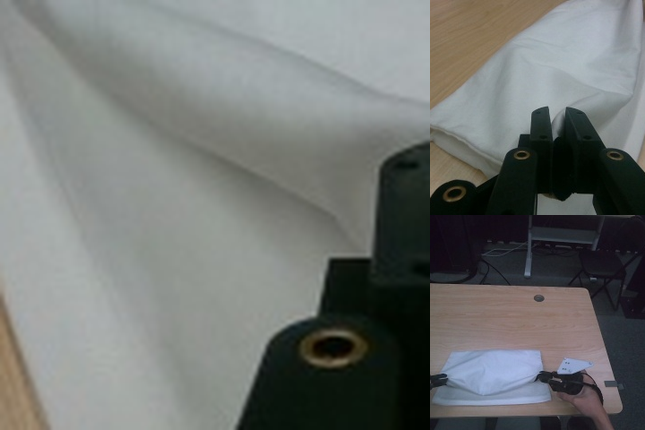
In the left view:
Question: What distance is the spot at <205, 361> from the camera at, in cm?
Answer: about 16.7 centimetres

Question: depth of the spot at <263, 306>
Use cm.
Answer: about 17.1 centimetres

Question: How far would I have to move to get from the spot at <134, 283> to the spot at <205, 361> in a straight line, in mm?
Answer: about 26 millimetres

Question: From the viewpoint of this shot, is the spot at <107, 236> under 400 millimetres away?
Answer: yes

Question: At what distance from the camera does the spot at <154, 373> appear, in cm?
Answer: about 16.9 centimetres

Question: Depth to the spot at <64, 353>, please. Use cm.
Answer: about 17.7 centimetres

